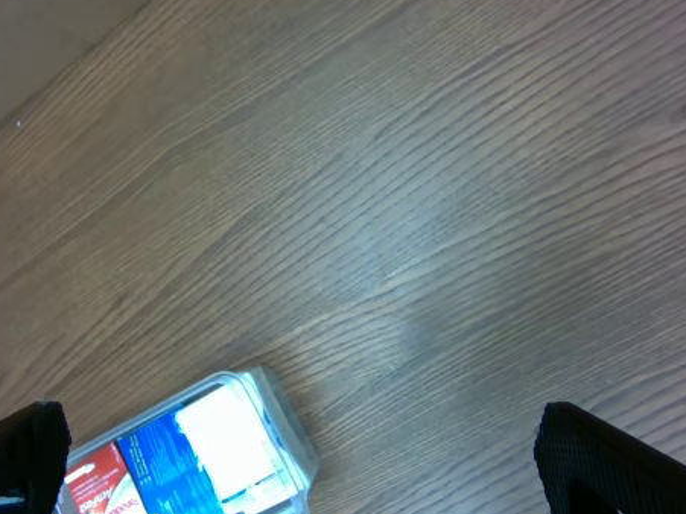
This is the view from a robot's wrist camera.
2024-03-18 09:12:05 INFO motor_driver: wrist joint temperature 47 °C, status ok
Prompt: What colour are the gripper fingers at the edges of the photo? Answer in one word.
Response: Black

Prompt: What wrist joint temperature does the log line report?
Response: The log line reports a wrist joint temperature of 47 °C.

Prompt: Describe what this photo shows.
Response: A wood-grain surface fills most of the view, with a soft patch of light reflected near the middle. A clear plastic container with red, blue and white contents or labels sits at the lower left. Dark gripper fingers show at the bottom left and bottom right edges.

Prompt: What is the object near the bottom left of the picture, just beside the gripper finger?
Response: A clear plastic container

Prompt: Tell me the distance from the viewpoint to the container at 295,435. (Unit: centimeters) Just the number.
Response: 44.3

